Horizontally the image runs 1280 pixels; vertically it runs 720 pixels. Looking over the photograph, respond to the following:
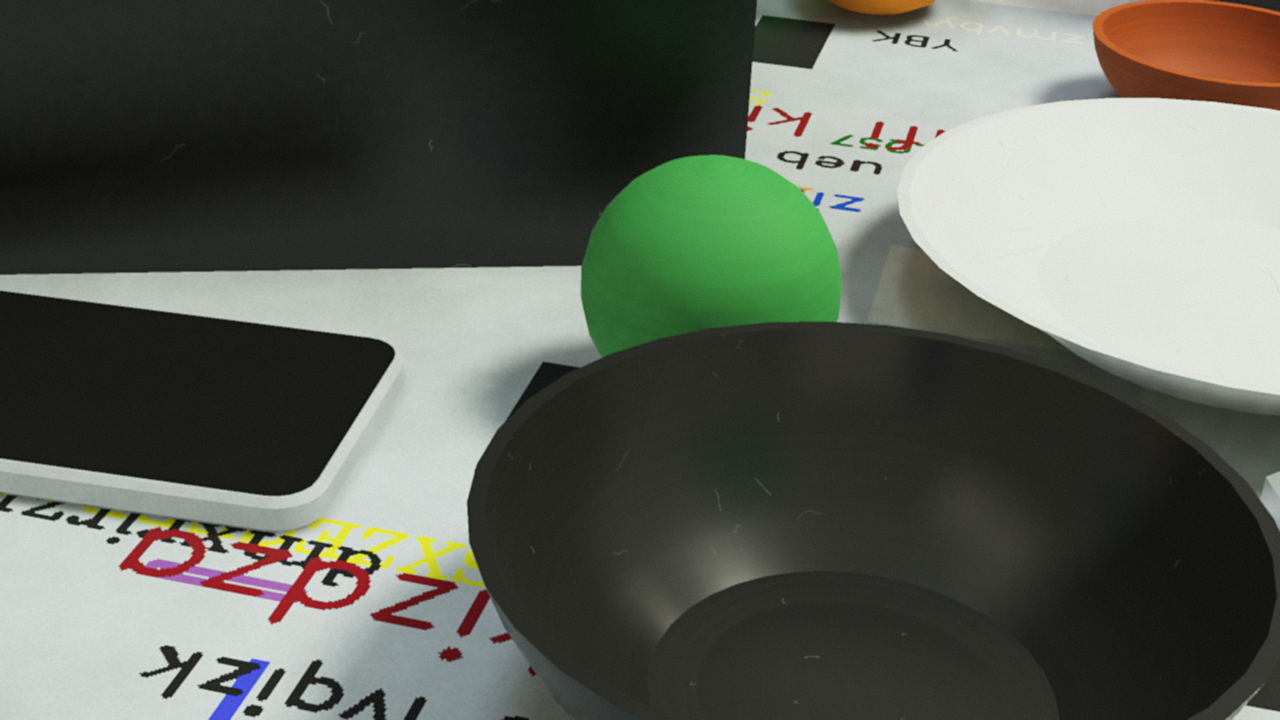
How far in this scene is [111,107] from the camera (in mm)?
436

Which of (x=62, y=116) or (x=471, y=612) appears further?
(x=62, y=116)

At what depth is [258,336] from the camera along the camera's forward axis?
414mm

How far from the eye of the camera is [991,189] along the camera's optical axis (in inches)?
19.32

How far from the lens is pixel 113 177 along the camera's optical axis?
44.5 centimetres

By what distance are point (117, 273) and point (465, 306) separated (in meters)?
0.09

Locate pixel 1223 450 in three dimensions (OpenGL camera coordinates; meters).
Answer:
(0.128, -0.020, -0.405)

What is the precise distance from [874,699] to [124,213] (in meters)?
0.23

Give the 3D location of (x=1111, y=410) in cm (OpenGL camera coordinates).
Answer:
(8.6, -0.9, -33.8)

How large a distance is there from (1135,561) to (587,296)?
12.8 cm

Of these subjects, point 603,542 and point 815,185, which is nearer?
point 603,542

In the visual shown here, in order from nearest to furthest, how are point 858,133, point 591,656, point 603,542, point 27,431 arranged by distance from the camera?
1. point 591,656
2. point 603,542
3. point 27,431
4. point 858,133

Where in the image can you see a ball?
(706, 254)

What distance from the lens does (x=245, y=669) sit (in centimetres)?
32.4

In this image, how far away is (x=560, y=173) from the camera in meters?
0.46

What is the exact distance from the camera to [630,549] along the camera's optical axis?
0.34m

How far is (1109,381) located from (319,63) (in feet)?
0.66

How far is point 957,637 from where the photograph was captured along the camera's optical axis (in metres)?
0.34
